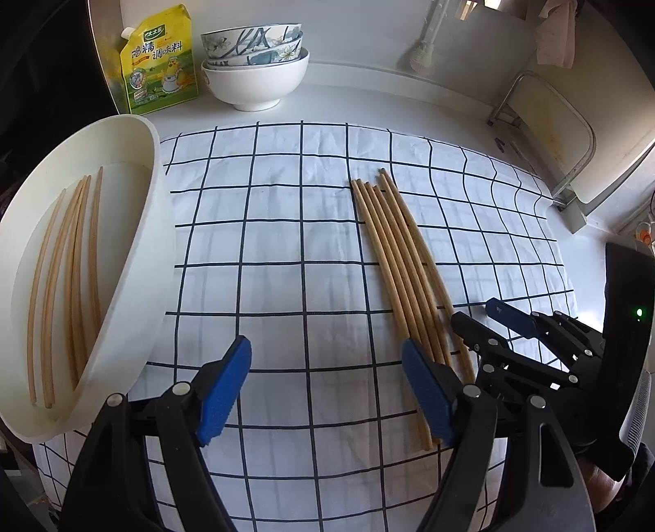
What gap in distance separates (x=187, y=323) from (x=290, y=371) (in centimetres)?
8.2

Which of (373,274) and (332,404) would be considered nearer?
(332,404)

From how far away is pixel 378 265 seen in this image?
198 mm

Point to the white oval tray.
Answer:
(139, 262)

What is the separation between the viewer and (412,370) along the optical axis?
0.101m

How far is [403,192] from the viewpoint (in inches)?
9.21

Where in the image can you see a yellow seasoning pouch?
(158, 61)

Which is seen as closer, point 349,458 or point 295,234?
point 349,458

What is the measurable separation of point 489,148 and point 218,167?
0.413 meters

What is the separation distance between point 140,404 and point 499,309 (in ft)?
0.805

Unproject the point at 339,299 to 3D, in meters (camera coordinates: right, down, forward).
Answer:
(0.009, 0.018, 0.181)

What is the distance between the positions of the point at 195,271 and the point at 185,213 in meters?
0.061

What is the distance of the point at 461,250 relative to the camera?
21.7 centimetres

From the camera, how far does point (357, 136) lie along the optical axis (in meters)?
0.234

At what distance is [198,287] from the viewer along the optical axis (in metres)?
0.171

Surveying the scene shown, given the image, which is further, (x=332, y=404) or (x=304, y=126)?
(x=304, y=126)

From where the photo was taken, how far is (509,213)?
0.254 metres

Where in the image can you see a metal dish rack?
[545,135]

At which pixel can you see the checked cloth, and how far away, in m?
(278, 246), 0.192 m

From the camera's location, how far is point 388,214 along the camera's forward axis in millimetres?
215

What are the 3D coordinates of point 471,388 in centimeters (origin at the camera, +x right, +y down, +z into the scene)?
(5.2, 4.1, 7.3)
